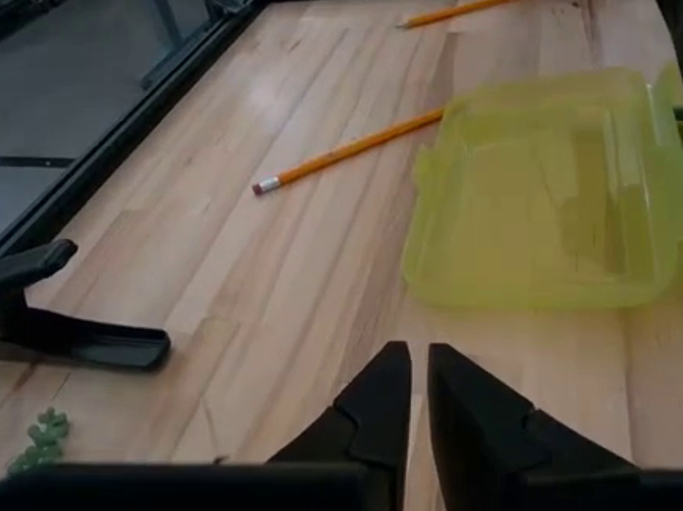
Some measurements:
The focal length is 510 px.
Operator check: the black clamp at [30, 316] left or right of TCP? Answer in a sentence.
Measured against the claw, the black clamp at [30, 316] lies left.
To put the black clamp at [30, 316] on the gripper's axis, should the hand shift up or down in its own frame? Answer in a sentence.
For pointing at the black clamp at [30, 316], the required vertical shift in the gripper's frame is down.
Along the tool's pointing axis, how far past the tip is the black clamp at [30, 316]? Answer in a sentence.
Along where the gripper points, the separation between its tips and the black clamp at [30, 316] is 173 millimeters.
